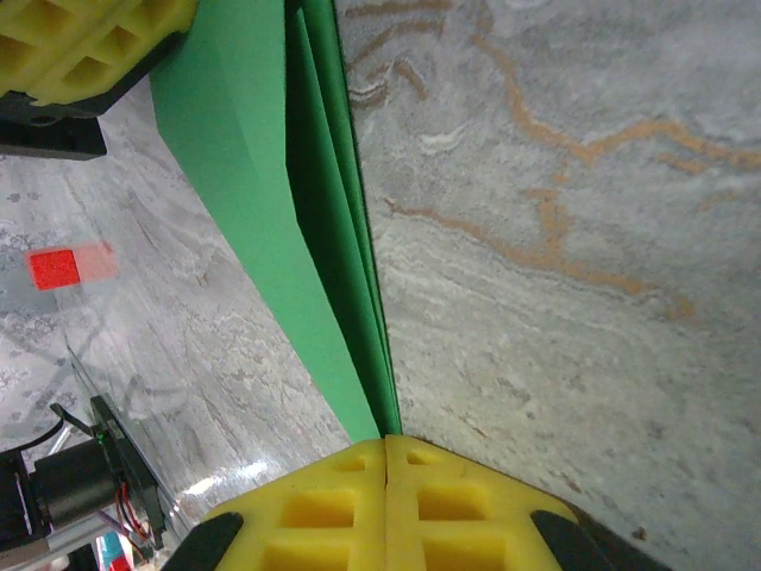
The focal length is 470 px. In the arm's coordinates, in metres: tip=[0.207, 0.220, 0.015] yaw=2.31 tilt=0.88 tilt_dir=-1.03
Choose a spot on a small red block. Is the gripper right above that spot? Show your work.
Small red block: at (51, 267)
Where the gripper would land: (400, 454)
Error right in the picture ≈ -0.399 m
Error up in the picture ≈ -0.028 m (measured in the arm's xy plane; from this camera angle, the point appears above the landing spot)
Picture right, in the arm's axes = (cos(yaw), sin(yaw)) = (cos(2.31), sin(2.31)) = (-0.674, 0.739)
Picture up, in the arm's axes = (-sin(yaw), cos(yaw)) = (-0.739, -0.674)
Move = error right · picture right + error up · picture up = -0.399 · (-0.674, 0.739) + (-0.028) · (-0.739, -0.674) = (0.290, -0.276) m
New position = tip + move = (0.207, 0.220) + (0.290, -0.276) = (0.497, -0.056) m
Distance to move = √(0.290² + (-0.276)²) = 0.400 m
Lined up (within 0.02 m)? 0.400 ≥ 0.02, so no
